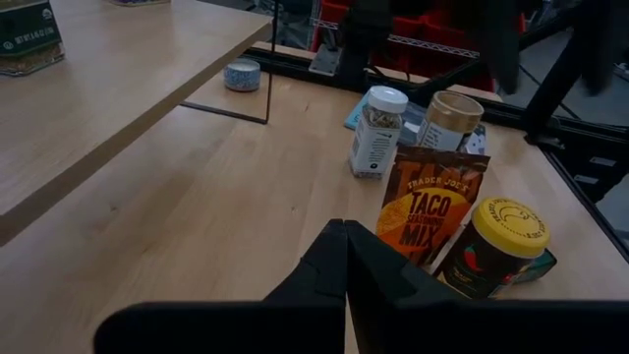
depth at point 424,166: 0.25 meters
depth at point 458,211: 0.27 meters
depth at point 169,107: 0.20 meters
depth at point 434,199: 0.26 meters
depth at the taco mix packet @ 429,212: 0.27 meters
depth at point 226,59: 0.27 meters
